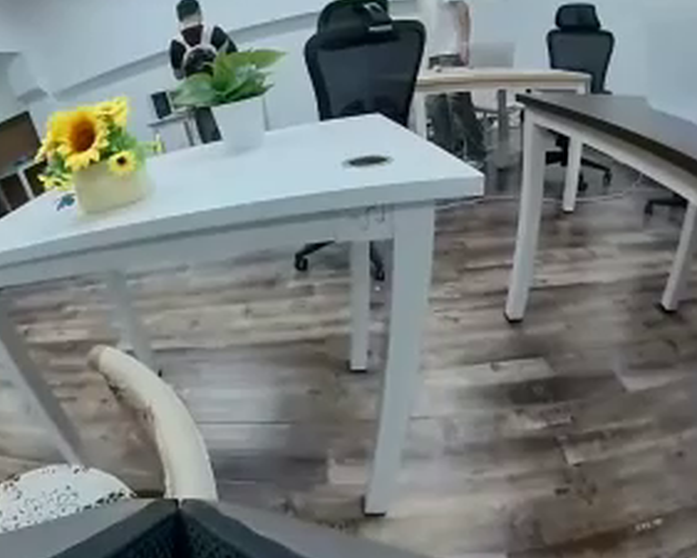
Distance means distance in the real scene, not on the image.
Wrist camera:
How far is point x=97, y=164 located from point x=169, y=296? 1.40m.
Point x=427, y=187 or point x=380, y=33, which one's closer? Point x=427, y=187.
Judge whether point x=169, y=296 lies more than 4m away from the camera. No.
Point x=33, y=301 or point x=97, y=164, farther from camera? Point x=33, y=301.
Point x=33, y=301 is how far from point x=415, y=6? 4.56m.
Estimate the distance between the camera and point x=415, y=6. 3.83m.
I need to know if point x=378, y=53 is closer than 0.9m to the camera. No.
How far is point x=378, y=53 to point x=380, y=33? 0.08m.
